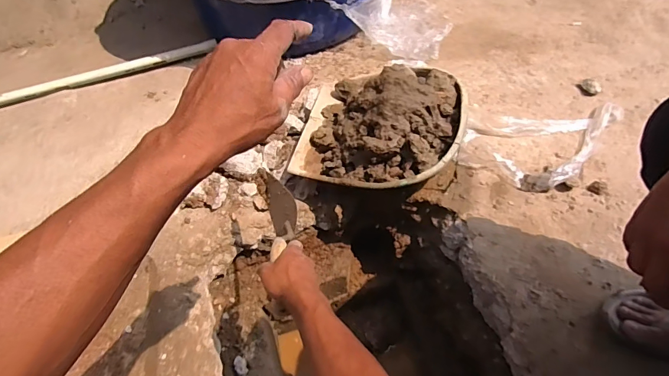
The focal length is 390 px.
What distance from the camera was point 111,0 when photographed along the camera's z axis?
5.227 feet

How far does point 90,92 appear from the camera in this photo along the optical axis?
48.89 inches

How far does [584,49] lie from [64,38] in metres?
1.848

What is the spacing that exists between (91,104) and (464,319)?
1241mm

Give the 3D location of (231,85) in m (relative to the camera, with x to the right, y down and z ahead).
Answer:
(-0.071, -0.071, 0.264)

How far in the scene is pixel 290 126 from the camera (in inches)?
40.40

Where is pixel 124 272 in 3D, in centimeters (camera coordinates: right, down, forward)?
(-12.6, 5.1, 23.0)

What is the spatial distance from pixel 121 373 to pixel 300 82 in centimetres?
56.0

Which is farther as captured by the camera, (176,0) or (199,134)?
(176,0)

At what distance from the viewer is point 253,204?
0.904m

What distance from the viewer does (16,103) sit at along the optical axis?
47.60 inches

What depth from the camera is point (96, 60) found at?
1344mm

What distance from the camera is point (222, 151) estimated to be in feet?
0.856

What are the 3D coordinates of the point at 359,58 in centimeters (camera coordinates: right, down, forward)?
(8.0, -41.7, 124.5)

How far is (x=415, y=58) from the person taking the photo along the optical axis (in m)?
1.203

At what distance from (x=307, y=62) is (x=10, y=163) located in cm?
90.3

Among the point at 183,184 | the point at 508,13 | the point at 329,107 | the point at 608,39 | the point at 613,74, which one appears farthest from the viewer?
the point at 508,13

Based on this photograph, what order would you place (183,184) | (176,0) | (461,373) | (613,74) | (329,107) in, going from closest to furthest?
(183,184), (461,373), (329,107), (613,74), (176,0)

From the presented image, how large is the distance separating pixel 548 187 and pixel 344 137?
46.3cm

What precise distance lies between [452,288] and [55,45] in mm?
1649

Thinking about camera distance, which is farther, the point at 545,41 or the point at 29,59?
the point at 29,59

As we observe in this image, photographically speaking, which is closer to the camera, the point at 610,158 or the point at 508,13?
the point at 610,158

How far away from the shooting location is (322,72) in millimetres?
1227
